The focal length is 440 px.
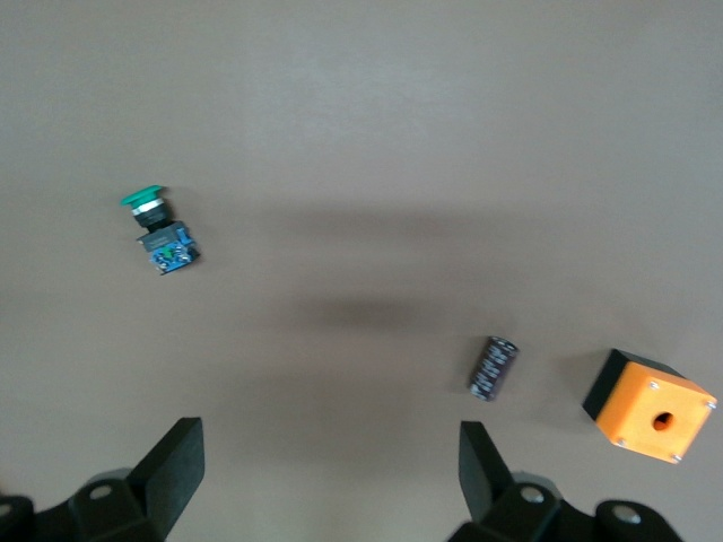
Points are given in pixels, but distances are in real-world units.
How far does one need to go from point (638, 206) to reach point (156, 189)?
458 millimetres

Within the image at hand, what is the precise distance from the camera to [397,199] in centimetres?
42.1

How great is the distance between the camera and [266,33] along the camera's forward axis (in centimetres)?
38.1

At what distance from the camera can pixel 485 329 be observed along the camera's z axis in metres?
0.458

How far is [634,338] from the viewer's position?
0.461 meters

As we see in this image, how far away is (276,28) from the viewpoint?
0.380 meters

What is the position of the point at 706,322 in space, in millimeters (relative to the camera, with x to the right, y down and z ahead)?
(361, 52, 457)

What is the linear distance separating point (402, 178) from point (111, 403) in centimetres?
39.9

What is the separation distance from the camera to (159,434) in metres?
0.491

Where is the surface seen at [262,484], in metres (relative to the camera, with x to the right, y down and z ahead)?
(-0.119, 0.249, 0.510)

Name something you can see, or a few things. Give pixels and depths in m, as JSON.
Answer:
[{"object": "orange box", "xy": [652, 421], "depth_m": 0.416}]

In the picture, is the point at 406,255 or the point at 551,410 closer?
the point at 406,255

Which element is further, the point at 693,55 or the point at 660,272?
the point at 660,272

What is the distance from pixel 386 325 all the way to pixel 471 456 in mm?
327

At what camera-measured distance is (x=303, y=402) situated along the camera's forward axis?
48.0 centimetres

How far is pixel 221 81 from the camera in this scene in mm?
392

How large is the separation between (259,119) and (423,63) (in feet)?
0.513

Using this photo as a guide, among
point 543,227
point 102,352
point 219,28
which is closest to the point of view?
point 219,28
